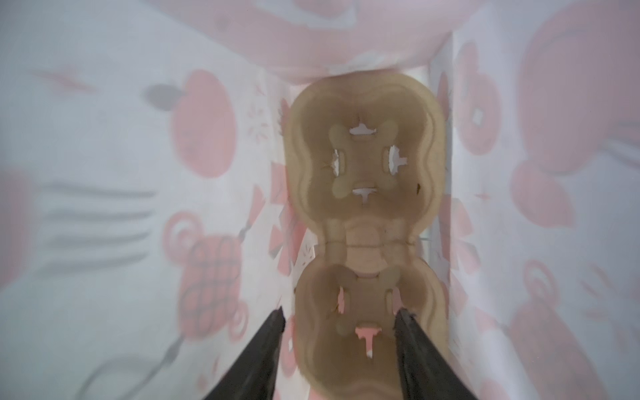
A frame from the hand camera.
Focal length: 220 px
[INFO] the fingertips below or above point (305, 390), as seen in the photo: above
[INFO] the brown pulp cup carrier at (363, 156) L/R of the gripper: right
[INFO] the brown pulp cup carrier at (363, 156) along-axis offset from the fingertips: 5.7 centimetres
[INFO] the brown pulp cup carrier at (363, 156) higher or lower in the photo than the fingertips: higher
